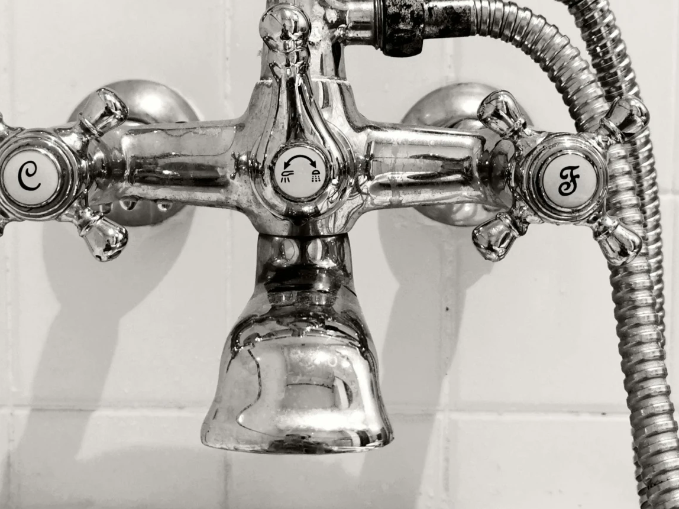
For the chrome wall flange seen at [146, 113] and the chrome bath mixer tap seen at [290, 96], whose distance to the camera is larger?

the chrome wall flange

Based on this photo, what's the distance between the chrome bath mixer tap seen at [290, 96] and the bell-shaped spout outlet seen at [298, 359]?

around 117 mm

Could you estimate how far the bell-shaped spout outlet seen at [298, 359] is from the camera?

around 667 mm

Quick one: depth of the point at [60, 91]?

around 885 mm

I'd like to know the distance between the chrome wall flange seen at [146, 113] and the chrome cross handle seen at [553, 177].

around 252 mm

